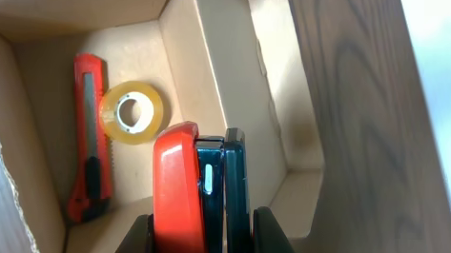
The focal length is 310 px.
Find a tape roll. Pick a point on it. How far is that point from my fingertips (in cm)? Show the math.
Where the fingertips would meet: pixel (207, 238), depth ≈ 9.5 cm
Tape roll: pixel (135, 134), depth ≈ 28.5 cm
Forward = object depth - fingertip depth = 28.5 - 9.5 = 19.0 cm
Right of the fingertips ≈ -6.6 cm
Down from the fingertips ≈ -2.6 cm
Total distance = √(forward² + right² + down²) = √(19.0² + (-6.6)² + (-2.6)²) = 20.3 cm
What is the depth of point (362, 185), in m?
0.378
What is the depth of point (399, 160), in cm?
39.4
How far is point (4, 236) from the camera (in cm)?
26.4
